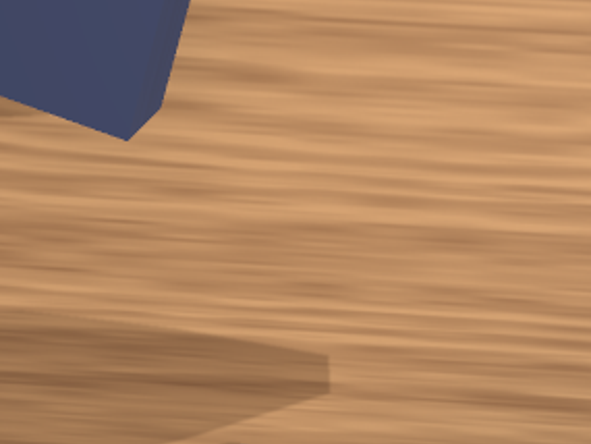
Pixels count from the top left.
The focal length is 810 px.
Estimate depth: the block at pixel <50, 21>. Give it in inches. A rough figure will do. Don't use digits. Five inches.
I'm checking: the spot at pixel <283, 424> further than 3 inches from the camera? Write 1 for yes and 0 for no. 1
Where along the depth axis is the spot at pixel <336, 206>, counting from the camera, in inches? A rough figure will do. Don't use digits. Six inches.
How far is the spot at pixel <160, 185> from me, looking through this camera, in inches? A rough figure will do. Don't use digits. Six inches.
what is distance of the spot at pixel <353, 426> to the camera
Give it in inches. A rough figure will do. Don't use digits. Six inches.
